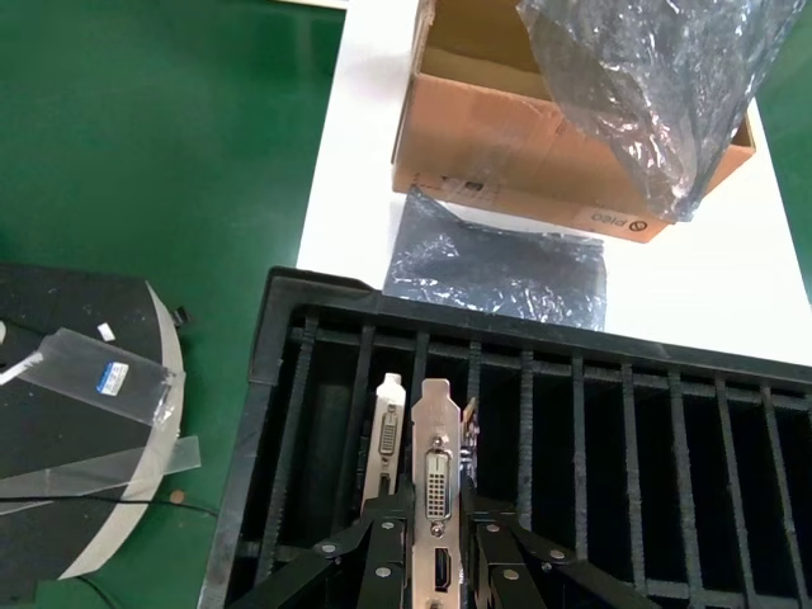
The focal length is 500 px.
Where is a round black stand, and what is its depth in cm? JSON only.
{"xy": [76, 419], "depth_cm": 88.6}
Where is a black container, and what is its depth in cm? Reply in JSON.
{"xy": [635, 379], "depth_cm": 38.0}
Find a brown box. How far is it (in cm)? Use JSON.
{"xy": [508, 165], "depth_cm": 48.9}
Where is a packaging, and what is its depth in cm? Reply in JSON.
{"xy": [660, 90], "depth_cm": 30.4}
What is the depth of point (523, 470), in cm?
33.8
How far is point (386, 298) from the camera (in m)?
0.354
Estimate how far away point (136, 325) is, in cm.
95.7
